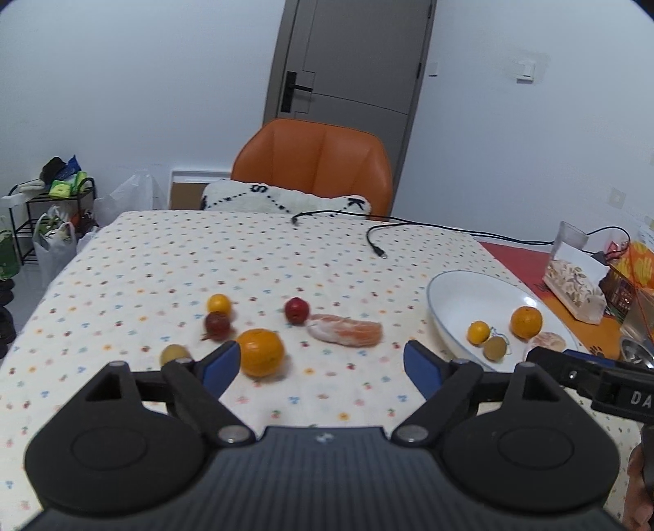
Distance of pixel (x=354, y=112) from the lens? Estimated at 157.8 cm.
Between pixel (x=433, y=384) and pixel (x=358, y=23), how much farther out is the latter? 117.3 cm farther.
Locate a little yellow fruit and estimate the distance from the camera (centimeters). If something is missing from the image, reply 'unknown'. (x=219, y=303), 26.8 cm
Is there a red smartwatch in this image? No.
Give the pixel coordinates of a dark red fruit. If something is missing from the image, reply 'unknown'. (x=217, y=325)
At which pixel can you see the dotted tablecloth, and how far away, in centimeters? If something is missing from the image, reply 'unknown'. (x=164, y=253), 35.6 cm
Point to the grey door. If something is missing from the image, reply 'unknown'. (x=352, y=57)
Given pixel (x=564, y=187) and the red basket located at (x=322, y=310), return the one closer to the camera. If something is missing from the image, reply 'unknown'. unknown
